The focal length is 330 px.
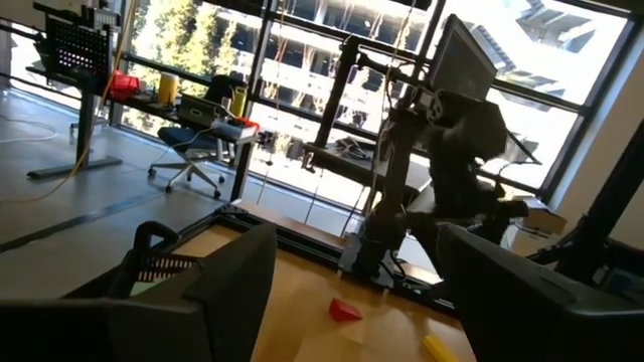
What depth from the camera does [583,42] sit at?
2938 mm

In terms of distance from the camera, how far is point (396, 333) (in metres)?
0.602

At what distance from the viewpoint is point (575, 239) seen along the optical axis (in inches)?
24.41

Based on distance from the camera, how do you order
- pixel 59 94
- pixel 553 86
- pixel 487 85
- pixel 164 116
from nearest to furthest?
pixel 487 85
pixel 164 116
pixel 553 86
pixel 59 94

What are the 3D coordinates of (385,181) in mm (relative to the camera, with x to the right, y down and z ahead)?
(135, -6, 723)

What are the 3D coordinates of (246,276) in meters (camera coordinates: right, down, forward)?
(-0.019, 0.022, 0.079)

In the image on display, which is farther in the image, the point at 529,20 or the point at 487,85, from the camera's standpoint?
the point at 529,20

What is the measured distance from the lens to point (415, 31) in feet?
10.292

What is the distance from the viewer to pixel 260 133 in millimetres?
2369

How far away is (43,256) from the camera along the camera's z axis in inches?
68.15

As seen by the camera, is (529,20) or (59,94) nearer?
(529,20)

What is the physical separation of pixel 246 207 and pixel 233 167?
2.718 m

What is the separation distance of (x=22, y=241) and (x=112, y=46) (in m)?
1.274

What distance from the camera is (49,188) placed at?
2.390m

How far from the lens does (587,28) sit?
2899 millimetres

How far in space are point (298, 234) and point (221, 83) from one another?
2461mm

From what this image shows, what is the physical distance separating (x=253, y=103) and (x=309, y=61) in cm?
75.2

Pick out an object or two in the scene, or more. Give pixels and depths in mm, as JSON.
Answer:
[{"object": "red wedge-shaped block", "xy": [343, 309], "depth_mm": 592}]
